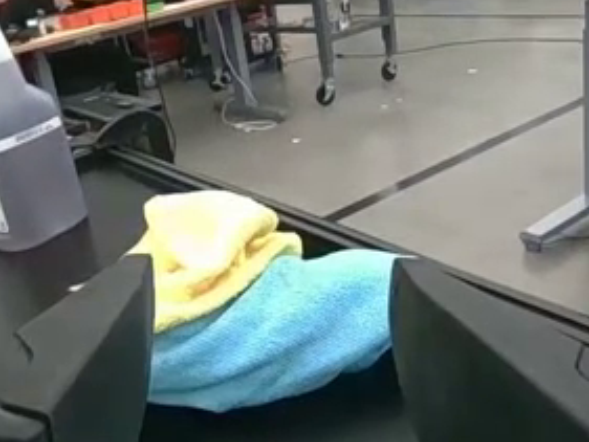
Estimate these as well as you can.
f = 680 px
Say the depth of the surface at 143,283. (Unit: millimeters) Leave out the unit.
90
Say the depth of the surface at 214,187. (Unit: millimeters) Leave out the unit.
630
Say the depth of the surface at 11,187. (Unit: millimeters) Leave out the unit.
563
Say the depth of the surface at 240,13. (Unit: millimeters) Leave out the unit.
3857
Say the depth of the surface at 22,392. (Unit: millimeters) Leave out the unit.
60
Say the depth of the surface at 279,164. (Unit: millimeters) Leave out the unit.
3230
